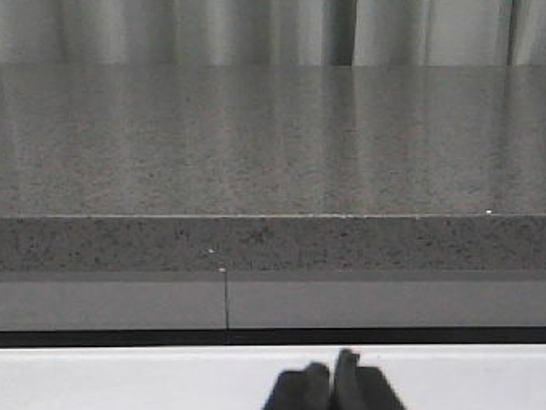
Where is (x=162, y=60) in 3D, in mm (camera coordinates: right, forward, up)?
(-158, 1168, 209)

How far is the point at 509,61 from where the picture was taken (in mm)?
1114

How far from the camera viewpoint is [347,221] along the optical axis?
51.1cm

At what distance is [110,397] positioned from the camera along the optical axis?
0.491 metres

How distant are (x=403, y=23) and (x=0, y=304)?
2.484 ft

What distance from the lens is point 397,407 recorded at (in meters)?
0.104

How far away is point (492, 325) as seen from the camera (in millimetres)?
546

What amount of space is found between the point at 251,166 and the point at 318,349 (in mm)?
168

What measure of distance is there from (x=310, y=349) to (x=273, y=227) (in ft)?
0.303

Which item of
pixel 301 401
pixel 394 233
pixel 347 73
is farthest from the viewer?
pixel 347 73

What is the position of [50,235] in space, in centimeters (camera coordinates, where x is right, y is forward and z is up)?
(-14.4, 52.6, -2.0)

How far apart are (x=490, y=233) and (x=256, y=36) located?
0.716 m

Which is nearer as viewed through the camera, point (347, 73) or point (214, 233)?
point (214, 233)

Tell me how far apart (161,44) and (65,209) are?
0.665m

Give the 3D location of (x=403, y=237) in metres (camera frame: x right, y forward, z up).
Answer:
(0.086, 0.512, -0.021)

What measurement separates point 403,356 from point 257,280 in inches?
4.43

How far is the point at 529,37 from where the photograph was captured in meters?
1.093

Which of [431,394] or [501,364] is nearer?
[431,394]

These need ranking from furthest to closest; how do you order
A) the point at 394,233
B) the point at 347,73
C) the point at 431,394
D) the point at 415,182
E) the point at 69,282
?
the point at 347,73
the point at 415,182
the point at 69,282
the point at 394,233
the point at 431,394

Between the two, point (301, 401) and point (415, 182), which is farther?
point (415, 182)

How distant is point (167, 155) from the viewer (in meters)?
0.671

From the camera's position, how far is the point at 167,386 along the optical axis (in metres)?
0.501

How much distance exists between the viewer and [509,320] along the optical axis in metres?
0.543
